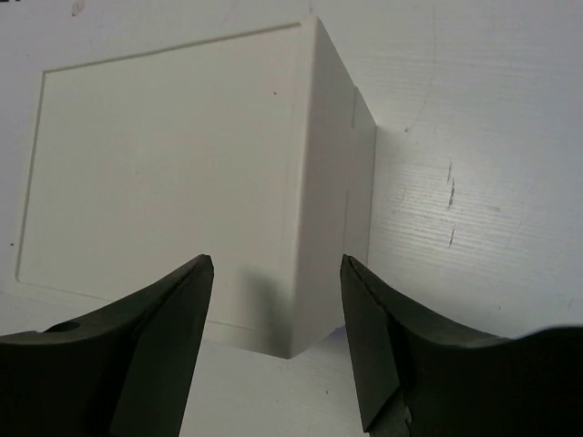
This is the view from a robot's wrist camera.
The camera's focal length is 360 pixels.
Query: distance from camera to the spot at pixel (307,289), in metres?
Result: Measured from the camera, the spot at pixel (307,289) is 0.181 metres away.
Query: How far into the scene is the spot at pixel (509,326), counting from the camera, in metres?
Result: The z-distance from the camera to the spot at pixel (509,326) is 0.267 metres.
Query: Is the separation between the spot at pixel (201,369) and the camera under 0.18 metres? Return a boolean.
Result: false
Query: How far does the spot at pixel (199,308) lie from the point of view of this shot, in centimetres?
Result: The z-distance from the camera to the spot at pixel (199,308) is 12.6 centimetres.
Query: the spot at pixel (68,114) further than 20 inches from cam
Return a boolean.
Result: false
